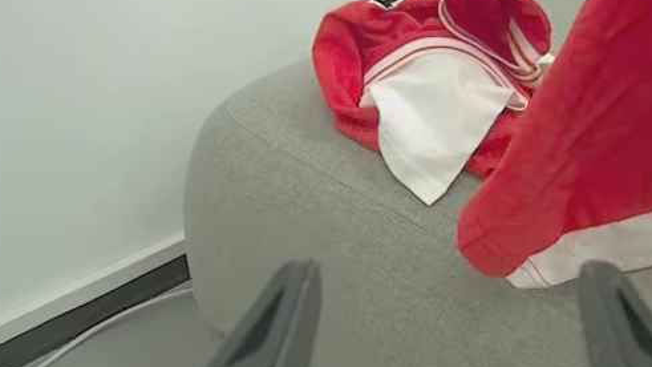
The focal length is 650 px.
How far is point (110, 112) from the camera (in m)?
0.621
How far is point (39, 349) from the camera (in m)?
0.655
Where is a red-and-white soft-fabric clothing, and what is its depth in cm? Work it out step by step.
Position in the image: (429, 52)
Opposite edges: (340, 131), (546, 18)
Size in the image = √((546 − 340)² + (131 − 18)²) = 235 px
True size ≈ 16.5 cm
Depth = focal length × true size ÷ size in the image = 650 × 16.5 ÷ 235 = 45.6 cm
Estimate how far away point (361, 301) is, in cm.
44.8
